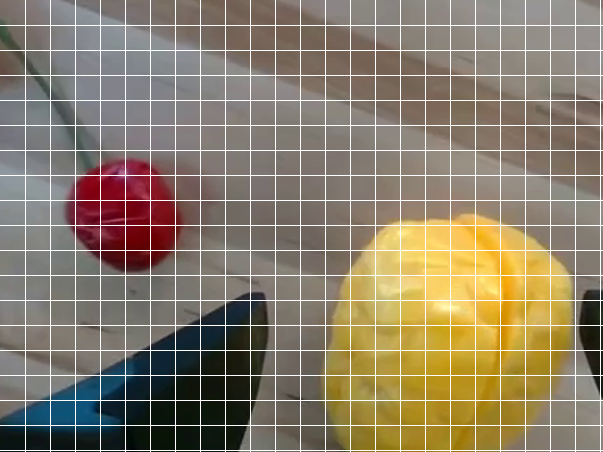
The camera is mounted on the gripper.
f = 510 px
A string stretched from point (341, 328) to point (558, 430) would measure 0.080 meters.
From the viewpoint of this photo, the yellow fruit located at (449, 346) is 0.082 meters away.
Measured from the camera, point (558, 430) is 0.130 meters away.
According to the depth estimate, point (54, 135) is 0.140 meters from the camera.
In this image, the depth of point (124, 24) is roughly 0.135 meters.
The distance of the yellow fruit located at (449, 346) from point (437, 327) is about 0.004 meters.
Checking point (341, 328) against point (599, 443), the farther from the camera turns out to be point (599, 443).
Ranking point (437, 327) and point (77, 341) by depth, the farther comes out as point (77, 341).
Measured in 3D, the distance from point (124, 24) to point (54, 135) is 0.034 meters.
